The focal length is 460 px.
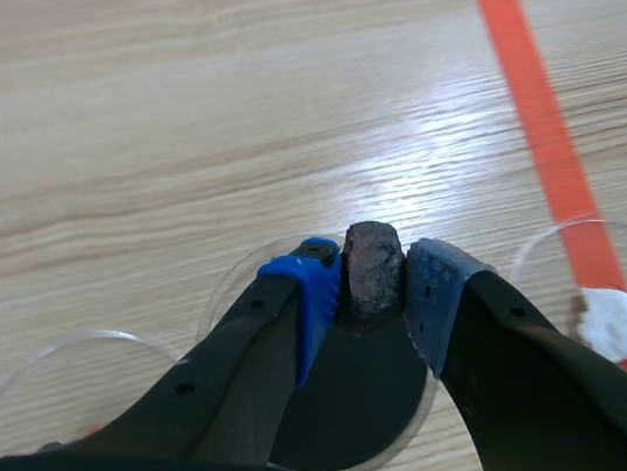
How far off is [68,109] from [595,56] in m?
0.25

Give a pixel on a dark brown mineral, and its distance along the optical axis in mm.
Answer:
(372,268), 131 mm

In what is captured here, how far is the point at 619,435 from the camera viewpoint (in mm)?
67

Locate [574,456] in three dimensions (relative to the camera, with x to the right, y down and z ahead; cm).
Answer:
(4.5, 3.8, 7.5)

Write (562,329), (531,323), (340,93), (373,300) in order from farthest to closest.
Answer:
(340,93) > (562,329) > (373,300) > (531,323)

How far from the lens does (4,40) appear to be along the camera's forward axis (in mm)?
219

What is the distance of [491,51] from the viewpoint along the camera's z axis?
0.717ft

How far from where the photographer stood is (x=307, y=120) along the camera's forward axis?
0.21m

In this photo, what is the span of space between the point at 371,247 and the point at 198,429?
0.248 feet

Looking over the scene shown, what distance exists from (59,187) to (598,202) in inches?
9.18

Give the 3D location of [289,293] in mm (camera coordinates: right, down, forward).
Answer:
(-6, 14, 110)

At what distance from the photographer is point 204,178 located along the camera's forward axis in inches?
7.85

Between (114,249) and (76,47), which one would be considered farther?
(76,47)

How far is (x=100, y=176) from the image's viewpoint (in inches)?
7.86

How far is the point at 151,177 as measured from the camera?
200 mm

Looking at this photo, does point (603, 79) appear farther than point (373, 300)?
Yes

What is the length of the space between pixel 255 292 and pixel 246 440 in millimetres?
35

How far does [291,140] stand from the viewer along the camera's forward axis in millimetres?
205
